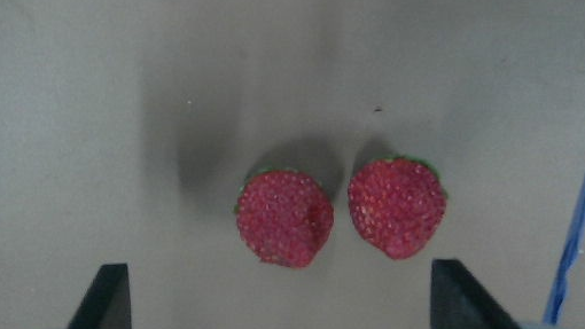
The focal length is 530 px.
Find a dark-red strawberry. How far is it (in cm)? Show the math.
Location: (397, 198)
Endpoints: (367, 241), (424, 161)
Size in the image = √((424 − 367)² + (241 − 161)²) = 98 px
Real size ≈ 3.2 cm
Distance = focal length × real size / size in the image = 530 × 3.2 / 98 = 17.3 cm
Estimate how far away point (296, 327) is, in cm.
20.3
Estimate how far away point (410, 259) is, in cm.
20.2
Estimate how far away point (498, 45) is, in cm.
18.2
